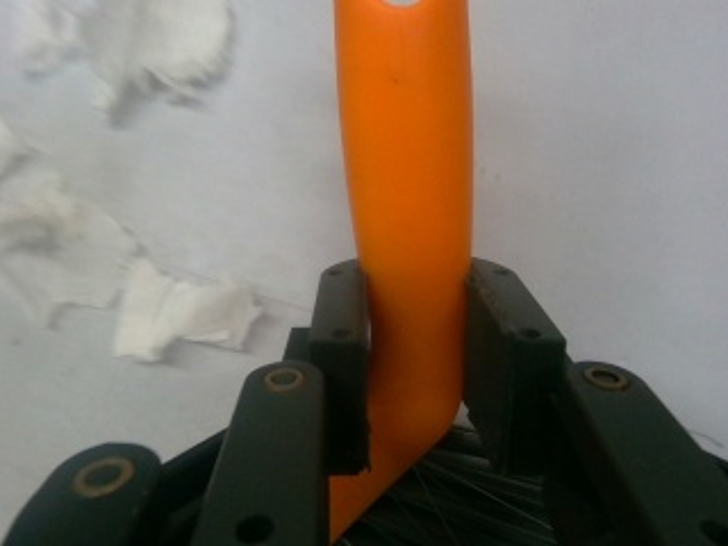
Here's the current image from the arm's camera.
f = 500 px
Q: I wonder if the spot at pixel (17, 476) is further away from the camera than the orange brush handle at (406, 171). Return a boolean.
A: True
